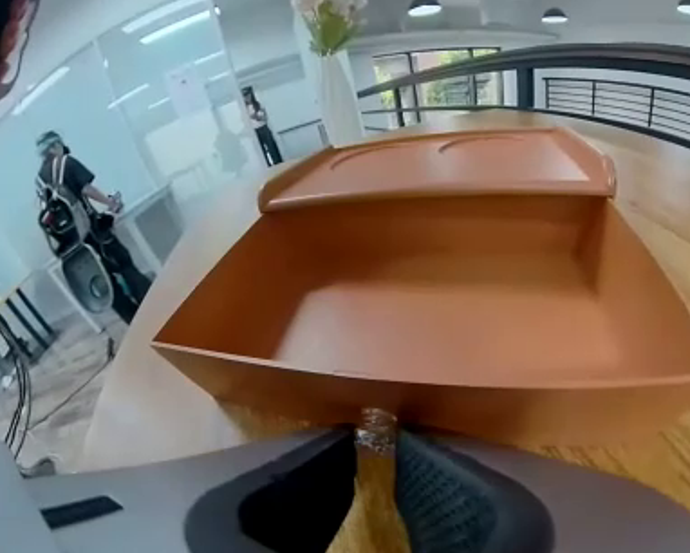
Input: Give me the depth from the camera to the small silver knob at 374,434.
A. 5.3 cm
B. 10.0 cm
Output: B
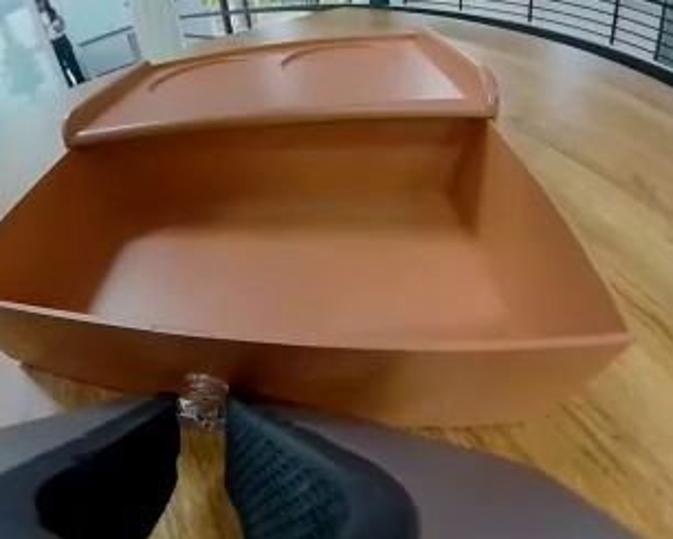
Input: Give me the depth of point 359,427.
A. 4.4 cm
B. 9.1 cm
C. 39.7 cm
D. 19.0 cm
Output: B
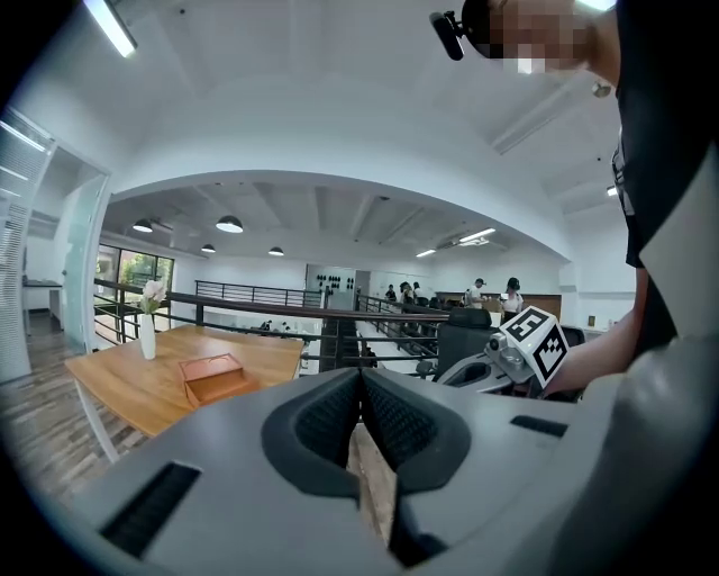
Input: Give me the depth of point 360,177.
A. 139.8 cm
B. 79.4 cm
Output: A
